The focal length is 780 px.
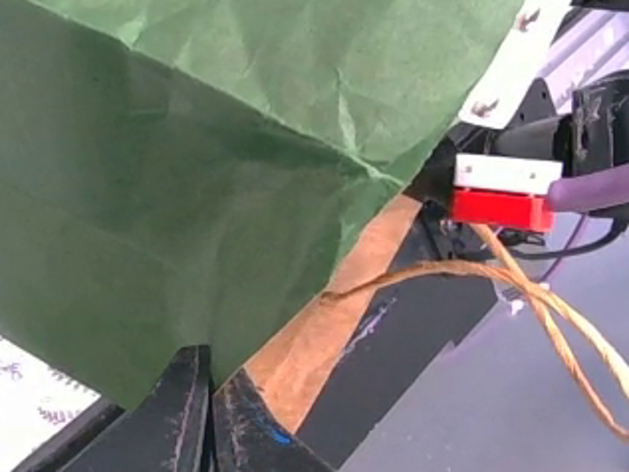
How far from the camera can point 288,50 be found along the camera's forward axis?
11.3 centimetres

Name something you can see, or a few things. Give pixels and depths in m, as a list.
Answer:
- green paper [94, 50]: 0.115 m

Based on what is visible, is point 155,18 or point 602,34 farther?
point 602,34

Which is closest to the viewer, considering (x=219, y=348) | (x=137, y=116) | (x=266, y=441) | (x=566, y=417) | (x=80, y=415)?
(x=266, y=441)

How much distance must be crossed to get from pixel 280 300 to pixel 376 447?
385 mm

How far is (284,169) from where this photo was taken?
11.5 cm

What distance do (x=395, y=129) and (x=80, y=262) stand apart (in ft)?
0.22

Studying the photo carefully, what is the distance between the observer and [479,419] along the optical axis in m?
0.57

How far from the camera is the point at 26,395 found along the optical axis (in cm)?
32.7

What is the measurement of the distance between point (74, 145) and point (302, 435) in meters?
0.34

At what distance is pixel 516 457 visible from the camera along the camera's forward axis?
0.60 m

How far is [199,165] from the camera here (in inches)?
4.74

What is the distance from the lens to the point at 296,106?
0.366 ft

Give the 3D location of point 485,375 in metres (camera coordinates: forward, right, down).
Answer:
(0.582, 0.123, 0.102)

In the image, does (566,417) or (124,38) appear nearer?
(124,38)

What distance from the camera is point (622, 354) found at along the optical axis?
732 mm

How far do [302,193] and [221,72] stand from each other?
21mm

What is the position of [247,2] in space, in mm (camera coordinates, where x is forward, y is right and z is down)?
(115, -10, -34)
